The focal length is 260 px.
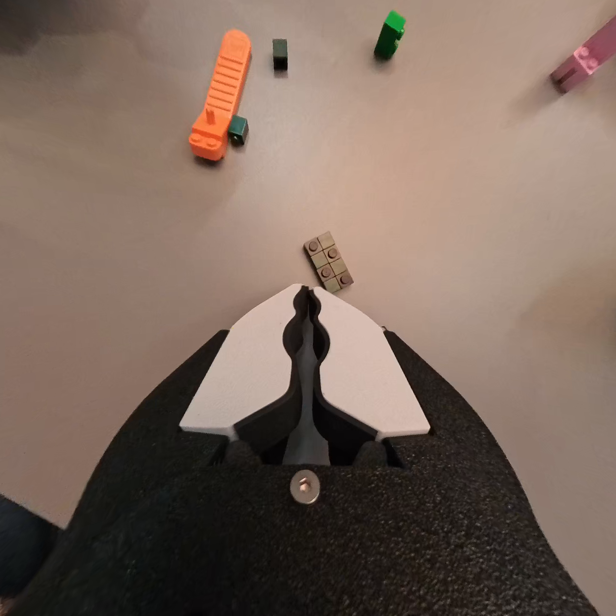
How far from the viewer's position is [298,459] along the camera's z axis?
0.490ft

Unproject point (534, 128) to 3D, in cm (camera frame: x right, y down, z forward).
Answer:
(14.1, -11.2, 16.1)

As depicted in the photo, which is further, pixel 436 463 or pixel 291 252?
pixel 291 252

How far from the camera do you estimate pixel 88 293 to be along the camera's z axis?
140 mm

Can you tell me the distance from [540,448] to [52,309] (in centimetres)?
29.6

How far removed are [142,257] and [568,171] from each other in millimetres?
263

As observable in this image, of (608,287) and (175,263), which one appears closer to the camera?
(175,263)

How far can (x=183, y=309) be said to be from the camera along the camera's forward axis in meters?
0.145

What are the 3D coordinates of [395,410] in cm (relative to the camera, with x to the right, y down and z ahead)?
(2.3, 2.7, 6.8)

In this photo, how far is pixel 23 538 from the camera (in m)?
0.189

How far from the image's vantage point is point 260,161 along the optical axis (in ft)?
0.486

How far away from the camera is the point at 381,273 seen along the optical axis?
0.154 m

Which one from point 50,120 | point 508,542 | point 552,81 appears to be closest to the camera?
point 508,542

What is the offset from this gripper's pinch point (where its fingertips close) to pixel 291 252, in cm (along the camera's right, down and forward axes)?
(-1.0, -2.3, 0.6)

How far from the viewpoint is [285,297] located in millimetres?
114

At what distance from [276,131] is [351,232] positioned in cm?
7.2

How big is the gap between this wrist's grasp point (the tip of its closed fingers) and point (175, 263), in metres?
0.075

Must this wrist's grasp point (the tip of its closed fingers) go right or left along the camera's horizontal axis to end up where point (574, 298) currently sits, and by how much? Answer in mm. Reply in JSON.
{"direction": "right", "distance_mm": 168}

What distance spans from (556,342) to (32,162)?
12.61 inches

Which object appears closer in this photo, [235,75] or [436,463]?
[436,463]

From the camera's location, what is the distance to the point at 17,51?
0.451ft

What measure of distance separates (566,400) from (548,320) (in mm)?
51

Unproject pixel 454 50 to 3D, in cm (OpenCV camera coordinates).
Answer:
(8.9, -15.6, 15.7)

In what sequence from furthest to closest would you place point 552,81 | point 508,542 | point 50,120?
point 552,81
point 50,120
point 508,542

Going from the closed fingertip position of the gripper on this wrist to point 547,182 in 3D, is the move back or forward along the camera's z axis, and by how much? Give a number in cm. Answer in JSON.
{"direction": "forward", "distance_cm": 1.8}

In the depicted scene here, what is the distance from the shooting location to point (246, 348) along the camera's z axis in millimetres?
87

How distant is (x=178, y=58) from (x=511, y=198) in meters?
0.211
